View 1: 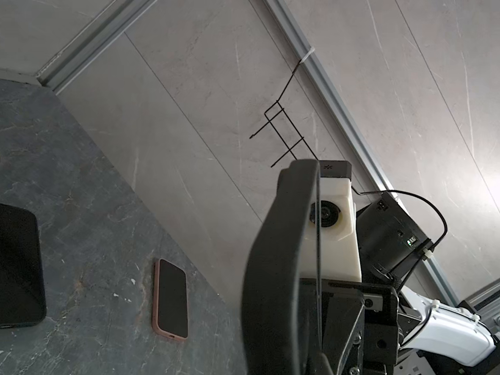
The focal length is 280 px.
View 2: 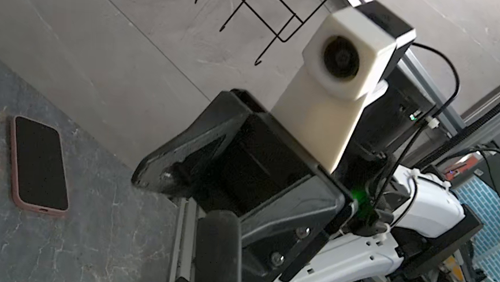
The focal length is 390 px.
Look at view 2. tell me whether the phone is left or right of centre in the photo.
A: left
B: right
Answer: A: left
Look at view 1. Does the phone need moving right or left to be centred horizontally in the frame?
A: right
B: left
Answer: A: right
